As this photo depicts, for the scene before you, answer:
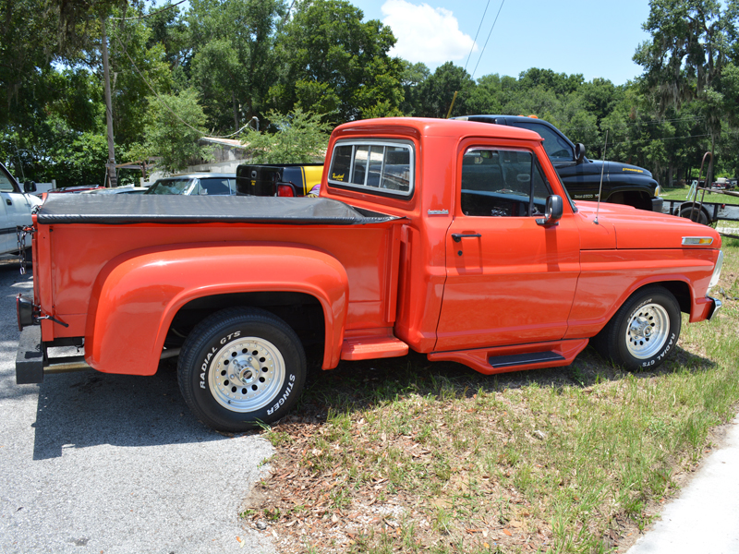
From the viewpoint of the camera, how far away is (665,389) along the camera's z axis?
4.68 metres

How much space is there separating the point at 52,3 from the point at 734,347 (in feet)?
60.4

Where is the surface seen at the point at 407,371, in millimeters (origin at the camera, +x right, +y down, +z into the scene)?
(326, 806, 4734)

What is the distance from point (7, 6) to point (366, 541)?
23.0 meters

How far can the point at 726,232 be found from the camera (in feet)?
49.9

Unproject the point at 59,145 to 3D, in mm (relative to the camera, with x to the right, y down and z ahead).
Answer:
(-18483, -7851, 33156)

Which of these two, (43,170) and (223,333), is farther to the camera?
(43,170)

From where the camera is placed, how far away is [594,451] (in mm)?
3650

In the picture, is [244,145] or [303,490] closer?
[303,490]

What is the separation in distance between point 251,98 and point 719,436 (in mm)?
55226

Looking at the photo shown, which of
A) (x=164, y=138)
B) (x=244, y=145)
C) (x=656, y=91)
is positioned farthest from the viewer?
(x=656, y=91)

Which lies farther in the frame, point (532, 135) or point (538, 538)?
point (532, 135)

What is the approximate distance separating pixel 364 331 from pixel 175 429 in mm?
1447

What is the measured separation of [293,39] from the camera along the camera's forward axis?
5194 cm

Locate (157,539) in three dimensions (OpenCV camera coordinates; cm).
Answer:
(-103, 128, 271)

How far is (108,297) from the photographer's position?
3.15m

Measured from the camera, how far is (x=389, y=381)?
4539 millimetres

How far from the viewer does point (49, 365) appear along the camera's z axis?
3.40m

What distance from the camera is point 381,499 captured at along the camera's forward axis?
3.10 metres

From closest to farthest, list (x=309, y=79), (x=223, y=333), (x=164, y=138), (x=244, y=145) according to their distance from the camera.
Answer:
(x=223, y=333), (x=244, y=145), (x=164, y=138), (x=309, y=79)

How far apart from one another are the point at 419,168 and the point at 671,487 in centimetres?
262

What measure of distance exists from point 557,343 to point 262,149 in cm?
1688

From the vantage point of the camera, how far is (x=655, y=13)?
4056cm
